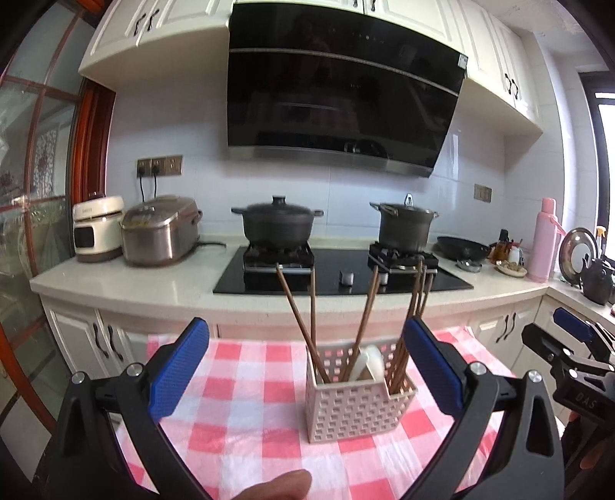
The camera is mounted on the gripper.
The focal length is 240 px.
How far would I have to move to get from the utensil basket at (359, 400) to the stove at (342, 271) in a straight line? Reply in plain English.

Between the utensil basket at (359, 400) and the stove at (342, 271), the distance is 0.42 meters.

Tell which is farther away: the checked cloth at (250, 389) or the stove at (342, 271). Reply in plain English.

Between the stove at (342, 271) and the checked cloth at (250, 389), the one that lies farther from the camera is the stove.

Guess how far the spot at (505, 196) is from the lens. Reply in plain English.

The range from the camera to the spot at (505, 196) is 1.16 meters.

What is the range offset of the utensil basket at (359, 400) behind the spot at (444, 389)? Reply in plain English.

Depth-wise, the utensil basket at (359, 400) exceeds the spot at (444, 389) by 0.18 meters.

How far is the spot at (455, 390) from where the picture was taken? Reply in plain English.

The spot at (455, 390) is at a depth of 0.06 meters.

